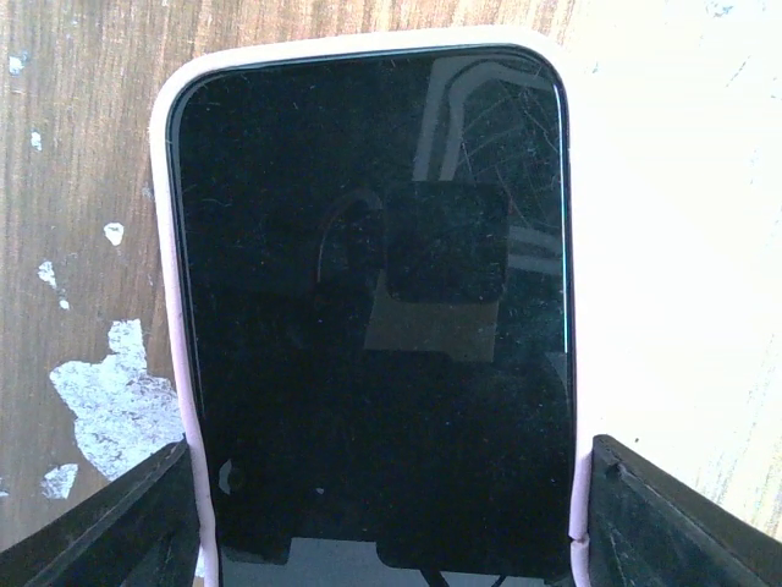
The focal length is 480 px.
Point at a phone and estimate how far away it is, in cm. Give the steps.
Position in the image: (379, 306)
Edge pixels: (169, 322), (572, 303)
Size in the image = sqrt((572 - 169)^2 + (322 - 303)^2) = 403 px
Actual size: about 7.6 cm
Depth = focal length * actual size / size in the image = 480 * 7.6 / 403 = 9.1 cm
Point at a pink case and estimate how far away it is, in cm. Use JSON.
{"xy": [170, 248], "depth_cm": 9.0}
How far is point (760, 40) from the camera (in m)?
0.085
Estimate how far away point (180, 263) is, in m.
0.089
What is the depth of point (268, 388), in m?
0.093
